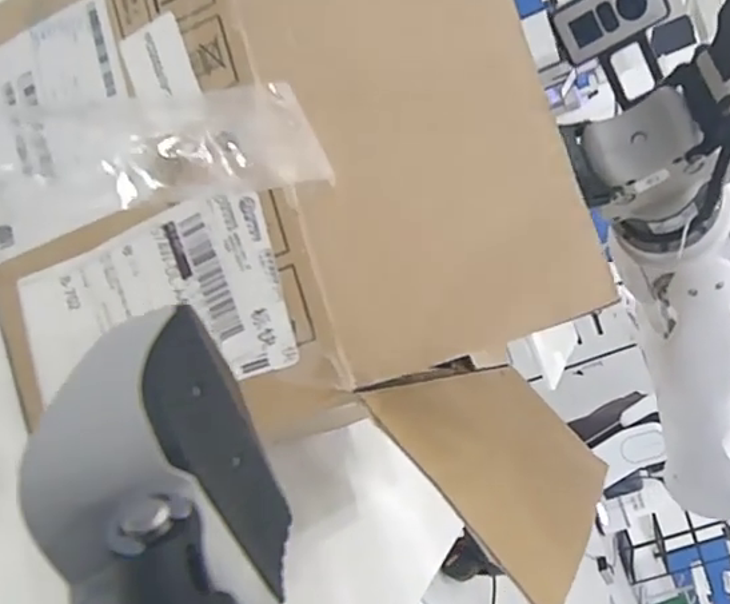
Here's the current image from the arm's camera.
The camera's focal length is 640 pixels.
depth of the spot at pixel [705, 564]: 467.3 cm
the spot at pixel [167, 512] distance from the spot at pixel [441, 468]: 21.5 cm
the spot at pixel [192, 269] camera range: 32.0 cm
